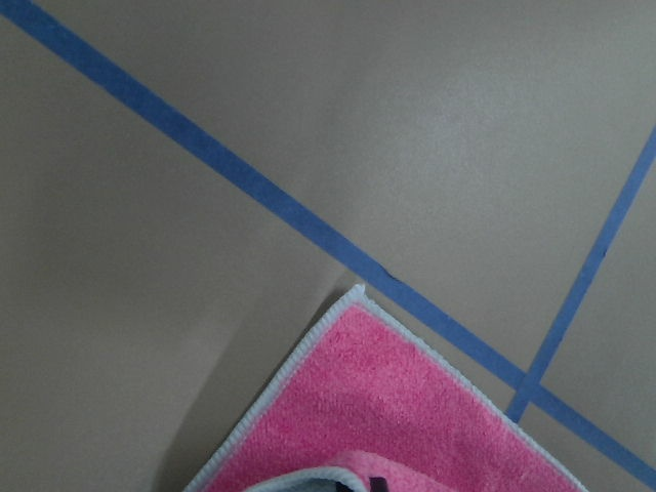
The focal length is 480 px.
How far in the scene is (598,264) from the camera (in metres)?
0.25

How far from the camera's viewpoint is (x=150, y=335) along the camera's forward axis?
0.18 m

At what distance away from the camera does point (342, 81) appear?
8.04 inches

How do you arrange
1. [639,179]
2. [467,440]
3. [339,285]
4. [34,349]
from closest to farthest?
[34,349], [339,285], [467,440], [639,179]

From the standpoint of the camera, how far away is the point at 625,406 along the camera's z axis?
0.26 meters

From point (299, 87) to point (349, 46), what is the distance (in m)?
0.03

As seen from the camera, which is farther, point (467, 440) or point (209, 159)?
point (467, 440)

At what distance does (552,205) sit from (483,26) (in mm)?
94

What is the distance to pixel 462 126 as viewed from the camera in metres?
0.22

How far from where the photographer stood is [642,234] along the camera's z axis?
262mm

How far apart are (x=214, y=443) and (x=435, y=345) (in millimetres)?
106

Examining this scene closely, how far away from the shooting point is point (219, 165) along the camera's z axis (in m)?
0.19

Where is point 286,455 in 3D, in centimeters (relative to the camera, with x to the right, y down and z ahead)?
(-1.7, 8.6, 19.7)

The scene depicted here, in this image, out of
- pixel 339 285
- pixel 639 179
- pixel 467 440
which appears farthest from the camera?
pixel 639 179

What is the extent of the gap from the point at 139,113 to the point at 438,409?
18.1 centimetres

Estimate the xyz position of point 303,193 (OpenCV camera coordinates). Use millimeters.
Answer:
(-10, -23, 200)

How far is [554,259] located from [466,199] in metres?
0.06

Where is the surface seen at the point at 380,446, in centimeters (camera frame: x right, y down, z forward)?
(2.4, 8.9, 21.3)

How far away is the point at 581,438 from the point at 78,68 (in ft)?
0.96

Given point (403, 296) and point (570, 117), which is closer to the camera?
point (403, 296)

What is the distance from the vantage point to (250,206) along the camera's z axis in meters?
0.19

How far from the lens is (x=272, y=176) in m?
0.20

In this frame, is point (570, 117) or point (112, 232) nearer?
point (112, 232)
